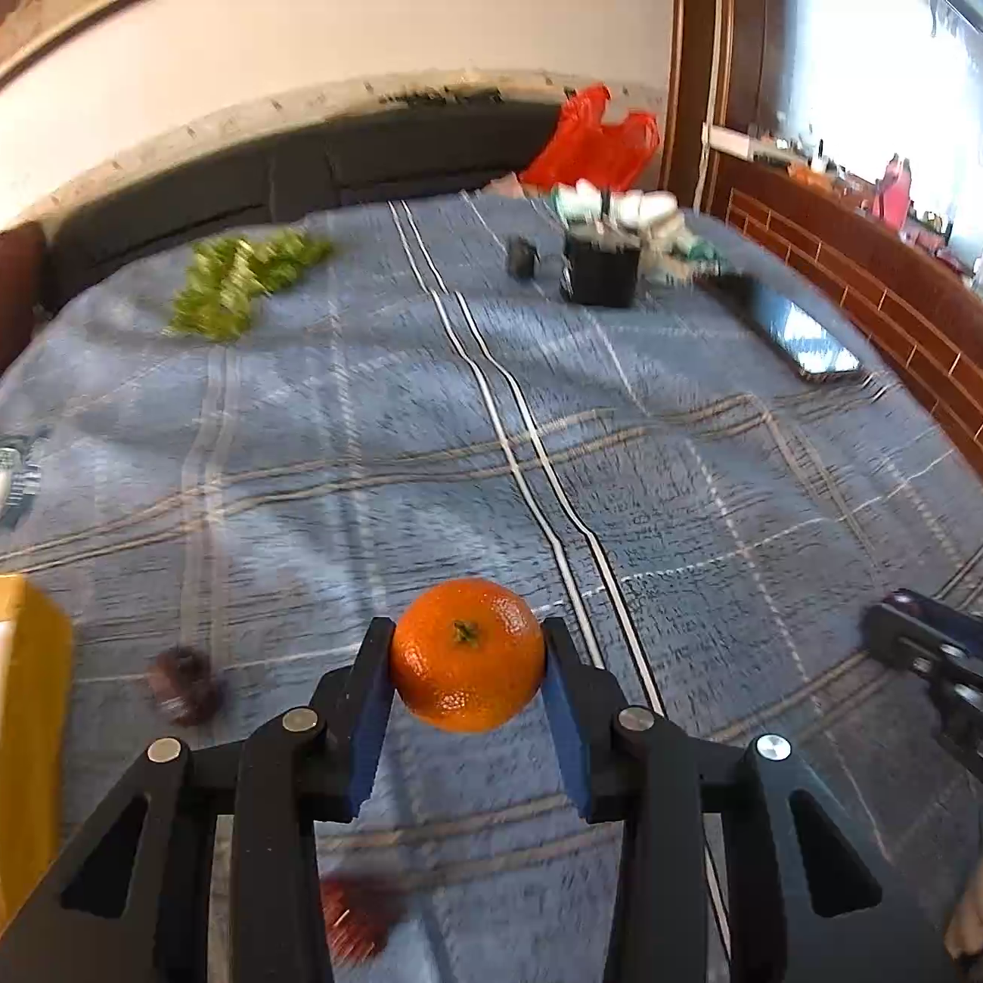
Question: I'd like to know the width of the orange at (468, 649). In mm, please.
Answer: about 35 mm

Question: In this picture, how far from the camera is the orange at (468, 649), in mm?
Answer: about 95 mm

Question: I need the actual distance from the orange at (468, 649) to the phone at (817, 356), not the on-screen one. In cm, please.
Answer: about 32.5 cm

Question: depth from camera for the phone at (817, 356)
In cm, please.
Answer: about 25.0 cm

